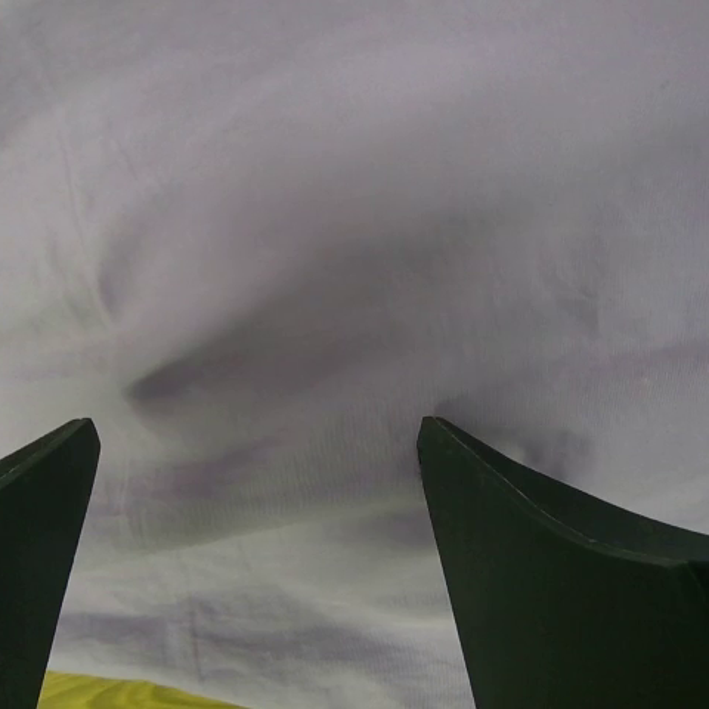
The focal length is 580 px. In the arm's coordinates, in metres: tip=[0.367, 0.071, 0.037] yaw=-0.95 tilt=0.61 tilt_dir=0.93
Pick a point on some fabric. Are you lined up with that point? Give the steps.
Fabric: at (253, 235)
Where the gripper would land, going straight down: (271, 407)
Error right in the image ≈ -0.004 m
Error up in the image ≈ 0.048 m
Image right, in the arm's axes = (cos(yaw), sin(yaw)) = (cos(-0.95), sin(-0.95)) = (0.582, -0.813)
Image up, in the arm's axes = (-sin(yaw), cos(yaw)) = (0.813, 0.582)
Move = error right * image right + error up * image up = -0.004 * (0.582, -0.813) + 0.048 * (0.813, 0.582) = (0.037, 0.031) m
New position = tip + move = (0.367, 0.071) + (0.037, 0.031) = (0.404, 0.102) m
Distance to move = sqrt(0.037^2 + 0.031^2) = 0.048 m
Lined up (within 0.02 m)? 0.048 >= 0.02, so no
